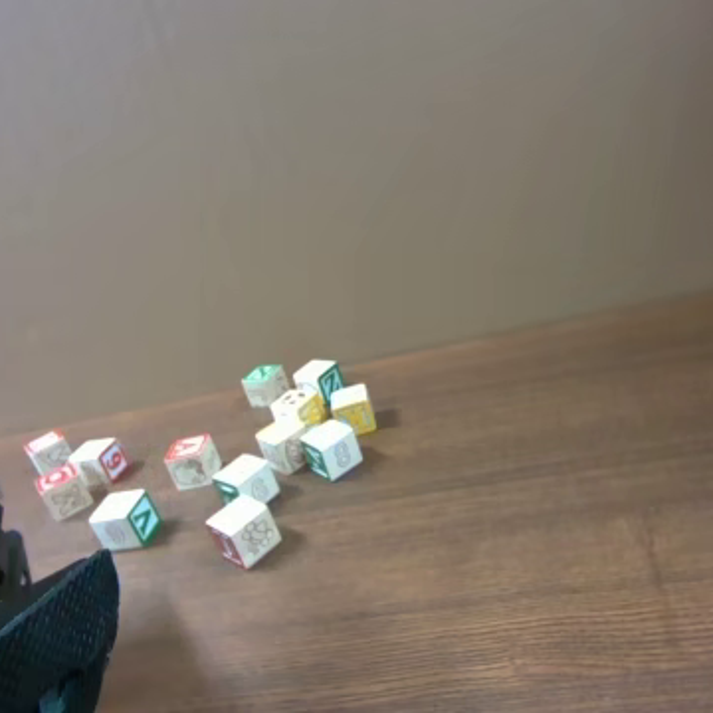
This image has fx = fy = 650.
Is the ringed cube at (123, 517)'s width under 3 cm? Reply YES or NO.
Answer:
NO
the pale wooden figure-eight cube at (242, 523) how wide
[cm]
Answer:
3.6 cm
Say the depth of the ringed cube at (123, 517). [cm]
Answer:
43.7 cm
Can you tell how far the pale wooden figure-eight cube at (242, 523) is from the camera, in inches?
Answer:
15.6 in
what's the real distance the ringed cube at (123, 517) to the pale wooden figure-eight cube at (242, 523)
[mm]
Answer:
102 mm
